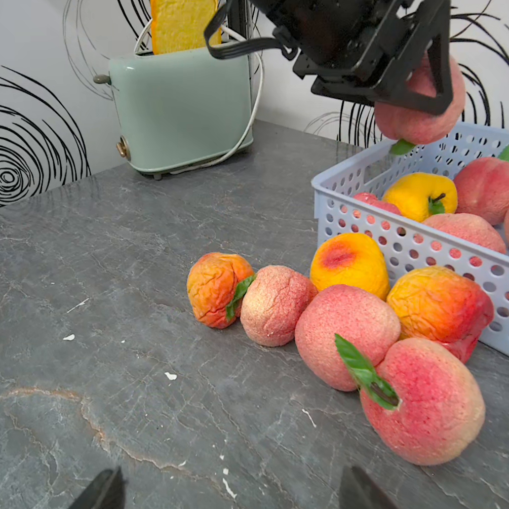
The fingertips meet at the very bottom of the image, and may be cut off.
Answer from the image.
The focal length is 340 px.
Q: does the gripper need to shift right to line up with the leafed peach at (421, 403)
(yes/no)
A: Yes.
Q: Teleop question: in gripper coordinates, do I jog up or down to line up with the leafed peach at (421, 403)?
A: Down.
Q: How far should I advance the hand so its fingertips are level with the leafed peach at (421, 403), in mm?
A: 82 millimetres.
